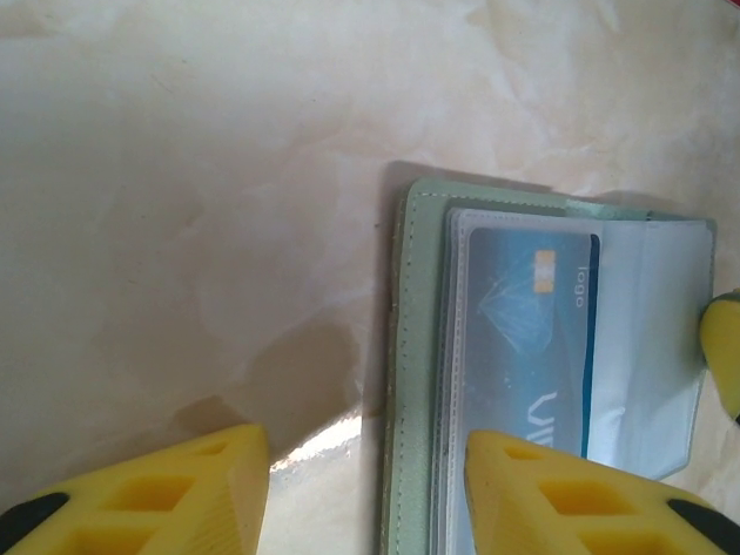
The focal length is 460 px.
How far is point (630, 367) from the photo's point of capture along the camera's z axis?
157 mm

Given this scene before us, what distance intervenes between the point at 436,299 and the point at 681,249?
118 millimetres

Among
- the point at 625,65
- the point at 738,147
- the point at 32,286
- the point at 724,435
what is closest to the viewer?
the point at 32,286

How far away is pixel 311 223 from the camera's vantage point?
0.094 meters

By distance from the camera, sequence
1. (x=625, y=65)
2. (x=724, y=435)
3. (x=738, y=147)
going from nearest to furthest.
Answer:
(x=625, y=65) < (x=738, y=147) < (x=724, y=435)

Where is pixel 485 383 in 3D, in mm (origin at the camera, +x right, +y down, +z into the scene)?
(29, 27, 117)

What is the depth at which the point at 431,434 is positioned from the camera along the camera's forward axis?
11.5 cm

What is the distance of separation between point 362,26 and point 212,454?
0.088m

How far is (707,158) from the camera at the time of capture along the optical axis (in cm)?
18.3

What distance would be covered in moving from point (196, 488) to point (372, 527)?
0.199 feet

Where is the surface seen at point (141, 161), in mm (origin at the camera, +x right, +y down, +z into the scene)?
(-38, -19, 77)

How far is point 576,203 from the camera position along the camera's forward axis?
0.138 m

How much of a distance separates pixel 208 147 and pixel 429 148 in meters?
0.051

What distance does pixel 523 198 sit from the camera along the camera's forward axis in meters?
0.125

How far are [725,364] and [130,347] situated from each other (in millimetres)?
188

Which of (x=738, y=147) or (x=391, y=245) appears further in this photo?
(x=738, y=147)

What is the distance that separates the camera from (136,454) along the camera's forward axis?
3.18 inches

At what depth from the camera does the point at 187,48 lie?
3.09 inches

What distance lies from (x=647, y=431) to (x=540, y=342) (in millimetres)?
82

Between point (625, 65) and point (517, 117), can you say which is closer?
point (517, 117)

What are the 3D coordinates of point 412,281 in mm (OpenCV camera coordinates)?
(10, 1, 108)

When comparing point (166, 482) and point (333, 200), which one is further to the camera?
point (333, 200)

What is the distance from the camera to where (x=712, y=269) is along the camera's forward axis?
18.9 cm
